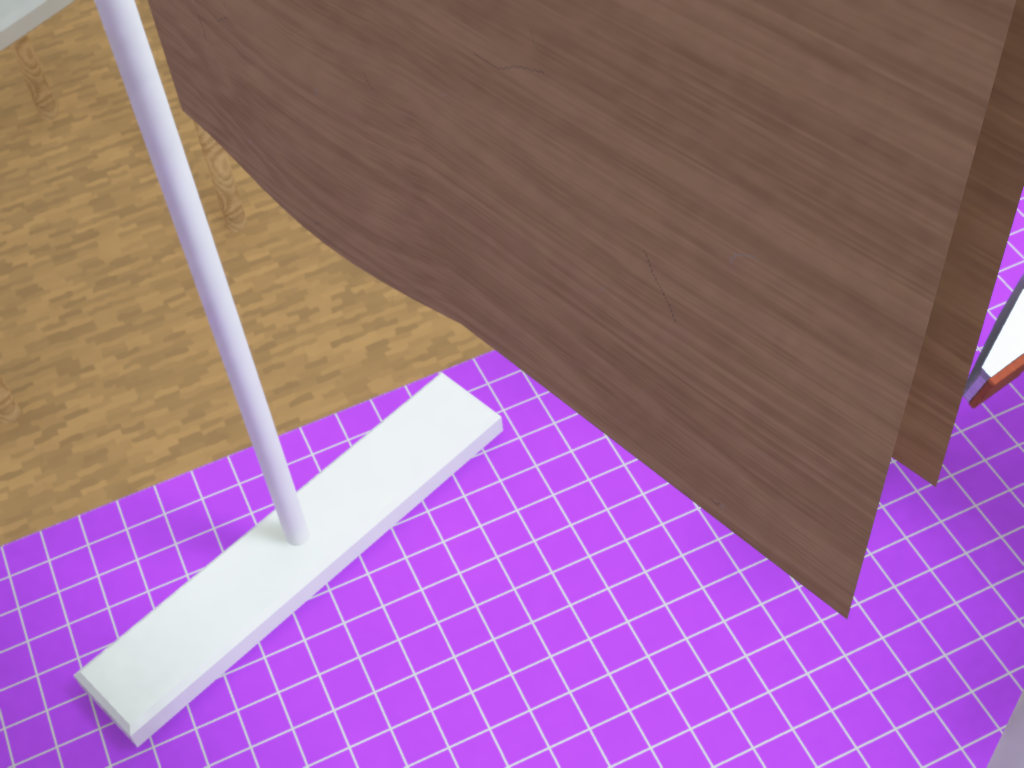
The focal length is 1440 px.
the surface at (52, 748) to the surface at (256, 352) straight line (cm):
130.7
deeper of the surface at (366, 362) and the surface at (833, 494):
surface at (366, 362)
measured distance the surface at (366, 362) to the surface at (708, 54) (cm):
155.7
the surface at (708, 54) distance from viewpoint (cm):
16.4
